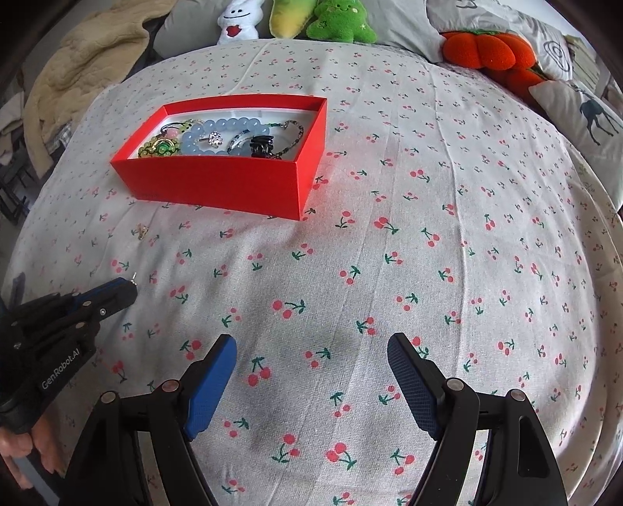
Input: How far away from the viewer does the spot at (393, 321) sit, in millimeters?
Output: 136
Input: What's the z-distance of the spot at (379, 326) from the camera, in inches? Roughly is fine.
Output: 5
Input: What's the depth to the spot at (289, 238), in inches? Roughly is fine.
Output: 6
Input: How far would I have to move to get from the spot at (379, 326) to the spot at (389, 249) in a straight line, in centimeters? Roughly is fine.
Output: 5
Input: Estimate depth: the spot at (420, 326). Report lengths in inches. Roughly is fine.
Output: 5
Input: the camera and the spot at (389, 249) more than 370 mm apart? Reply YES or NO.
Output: NO.
